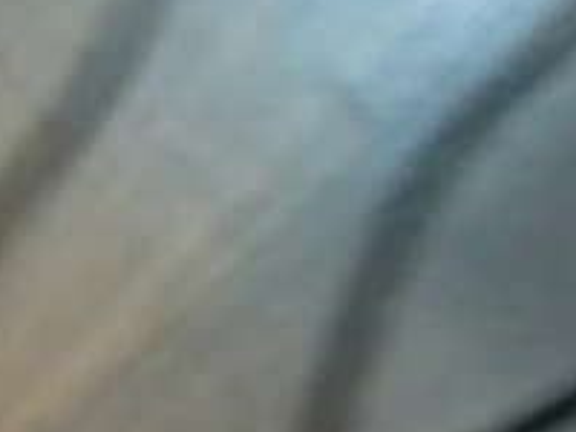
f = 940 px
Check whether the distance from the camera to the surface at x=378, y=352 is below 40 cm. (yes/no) Yes
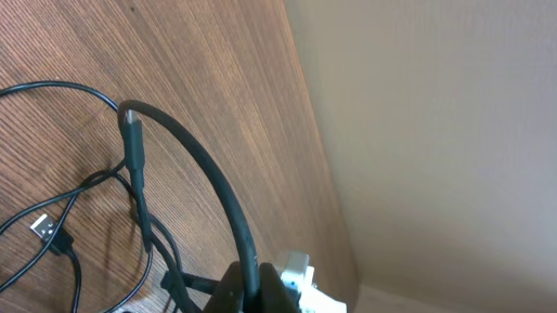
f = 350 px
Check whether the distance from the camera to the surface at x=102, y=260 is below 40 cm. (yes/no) Yes
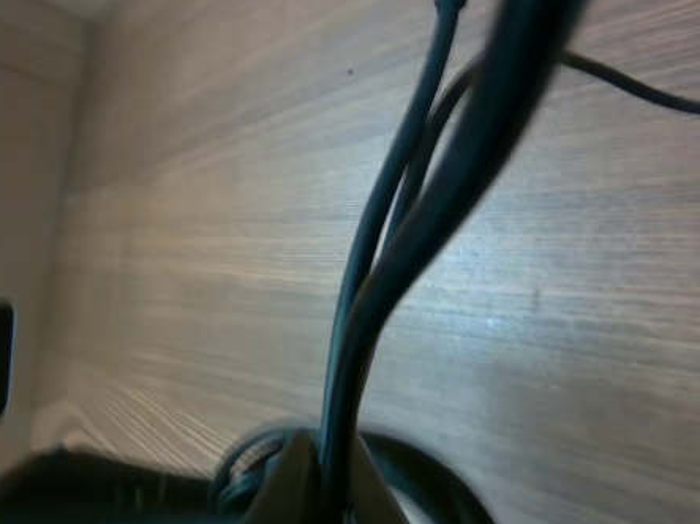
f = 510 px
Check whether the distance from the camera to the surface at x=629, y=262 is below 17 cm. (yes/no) No
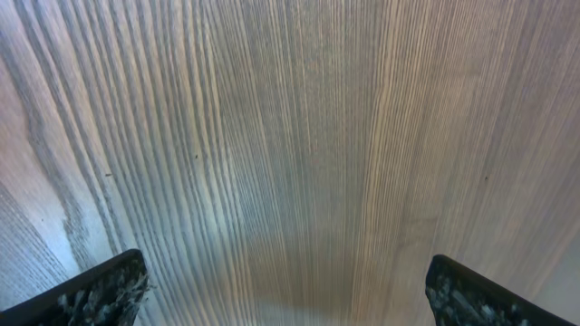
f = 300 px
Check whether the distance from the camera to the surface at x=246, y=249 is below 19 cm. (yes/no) No
